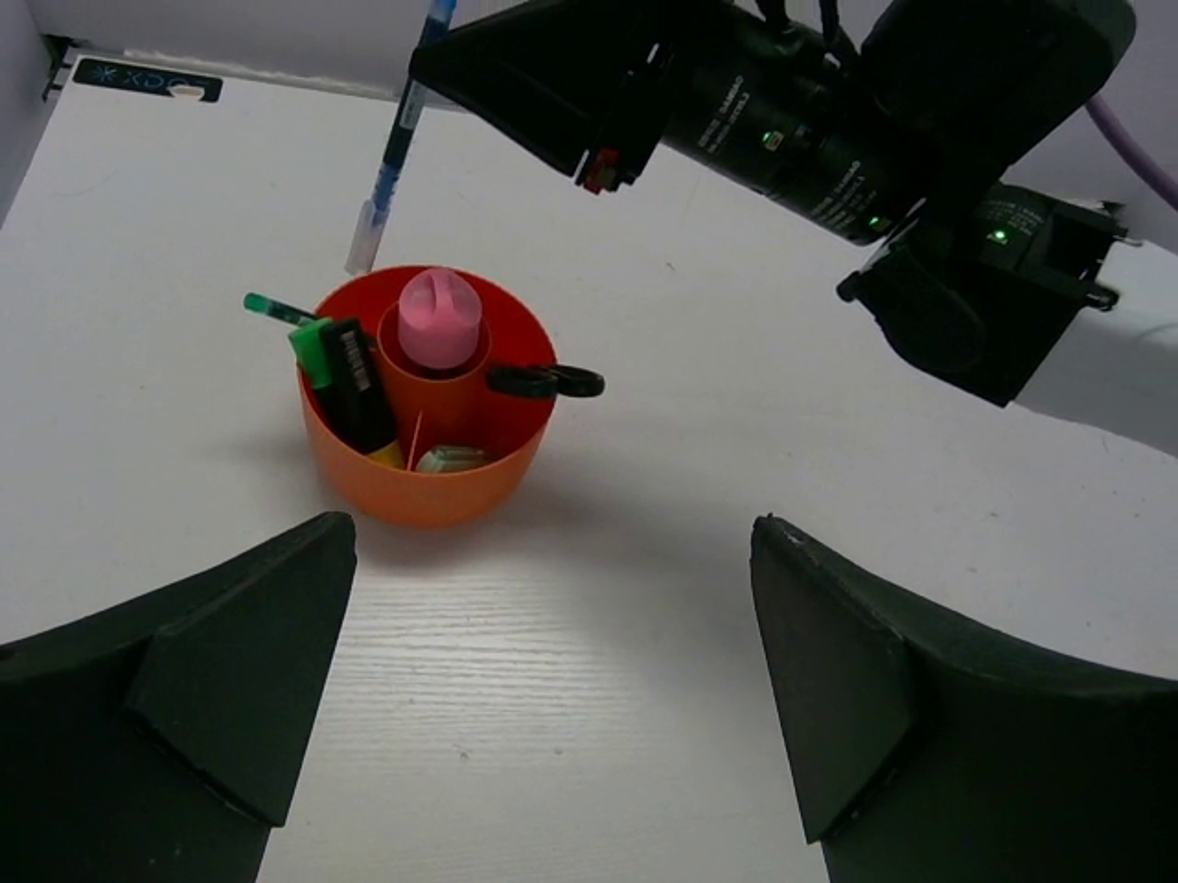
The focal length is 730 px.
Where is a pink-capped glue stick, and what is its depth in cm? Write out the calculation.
Location: (438, 308)
Opposite edges: (439, 267), (439, 378)
Size in the image = 378 - 267 = 111 px
True size: about 5.9 cm
Distance = focal length * true size / size in the image = 730 * 5.9 / 111 = 38.8 cm
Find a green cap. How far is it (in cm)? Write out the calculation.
Location: (304, 339)
Opposite edges: (308, 325), (330, 380)
Size in the image = sqrt((330 - 308)^2 + (380 - 325)^2) = 59 px
True size: about 3.1 cm
Distance = focal length * true size / size in the image = 730 * 3.1 / 59 = 38.4 cm
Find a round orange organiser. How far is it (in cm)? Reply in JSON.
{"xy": [448, 409], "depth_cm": 40.4}
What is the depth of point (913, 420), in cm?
61.4
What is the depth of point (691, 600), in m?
0.485
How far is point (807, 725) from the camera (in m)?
0.112
